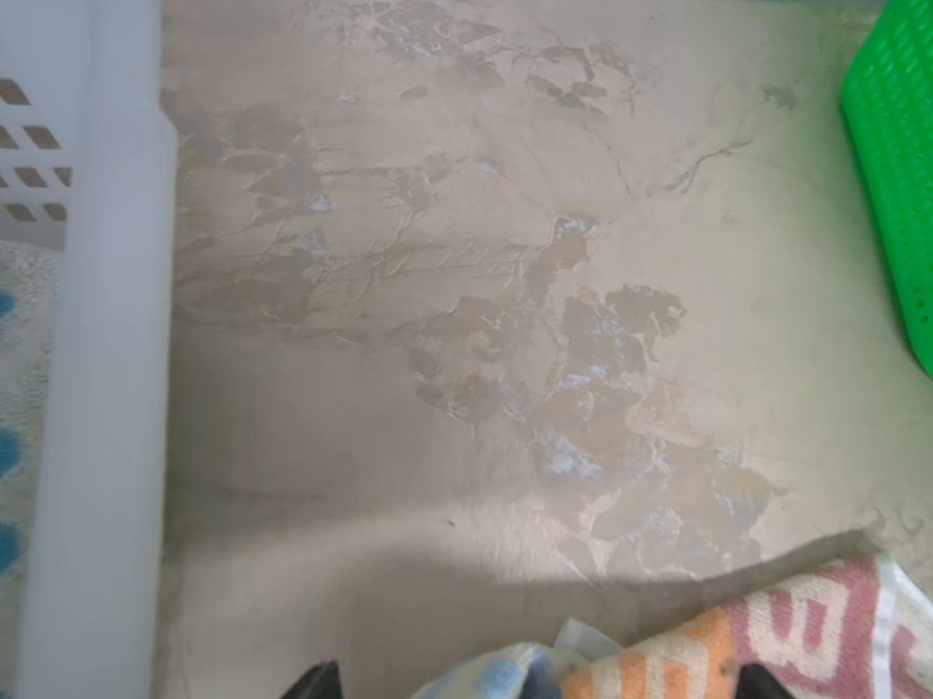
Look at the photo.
**Question:** Is the white basket at x=10, y=135 left or right of the gripper, and by how much? In cm, please. Return JSON. Count right as positive.
**Answer:** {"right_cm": -15.7}

**Question:** How much farther forward along the gripper's pointing direction is the white basket at x=10, y=135 than the fingertips? In cm, please. Return JSON.
**Answer:** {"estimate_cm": 10.5}

**Question:** From the wrist camera's point of view, how high or low is the white basket at x=10, y=135 relative to the gripper's aim? In cm, please. Return JSON. Use signs: + is up.
**Answer:** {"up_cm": 7.4}

